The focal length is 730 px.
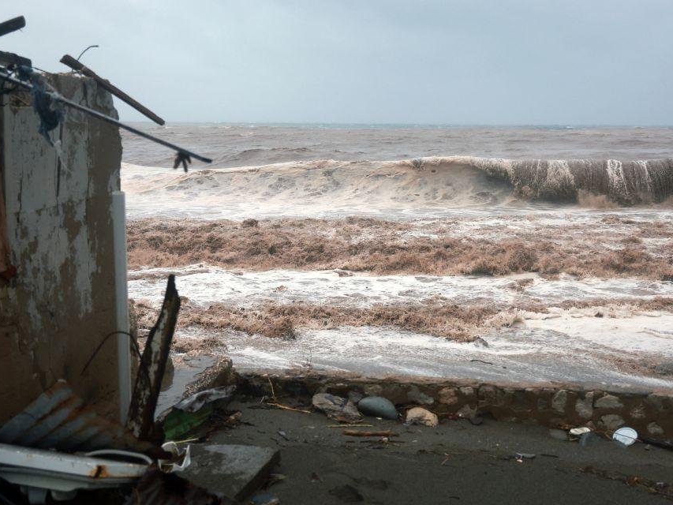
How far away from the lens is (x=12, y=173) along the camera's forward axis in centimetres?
368

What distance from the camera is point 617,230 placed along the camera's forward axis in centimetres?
1580

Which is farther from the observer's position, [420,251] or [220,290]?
[420,251]

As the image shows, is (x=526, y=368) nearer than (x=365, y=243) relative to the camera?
Yes

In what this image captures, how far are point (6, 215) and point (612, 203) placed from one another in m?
19.1

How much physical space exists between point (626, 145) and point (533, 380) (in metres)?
45.7

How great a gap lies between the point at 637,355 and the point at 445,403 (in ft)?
9.40

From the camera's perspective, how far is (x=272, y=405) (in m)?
6.06

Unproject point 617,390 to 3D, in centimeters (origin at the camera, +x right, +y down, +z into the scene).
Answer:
(226, 111, 583)

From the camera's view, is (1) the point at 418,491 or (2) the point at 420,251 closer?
(1) the point at 418,491

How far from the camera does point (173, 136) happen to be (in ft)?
208

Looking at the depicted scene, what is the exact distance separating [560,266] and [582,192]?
982cm

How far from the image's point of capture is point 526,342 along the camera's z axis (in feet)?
26.9

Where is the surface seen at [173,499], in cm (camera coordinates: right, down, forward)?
(-71, 108, 318)

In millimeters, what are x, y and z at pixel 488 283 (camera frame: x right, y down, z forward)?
(2283, 467, 10873)

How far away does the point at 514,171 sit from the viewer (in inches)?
839

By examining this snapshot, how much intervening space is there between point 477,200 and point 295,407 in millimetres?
15384

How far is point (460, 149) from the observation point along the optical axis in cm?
4467

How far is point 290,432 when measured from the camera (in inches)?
218

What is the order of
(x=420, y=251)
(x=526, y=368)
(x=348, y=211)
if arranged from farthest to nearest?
1. (x=348, y=211)
2. (x=420, y=251)
3. (x=526, y=368)

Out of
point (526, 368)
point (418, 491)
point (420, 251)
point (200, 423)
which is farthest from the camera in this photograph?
point (420, 251)

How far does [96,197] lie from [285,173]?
18.3m

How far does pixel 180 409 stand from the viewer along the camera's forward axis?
539 cm
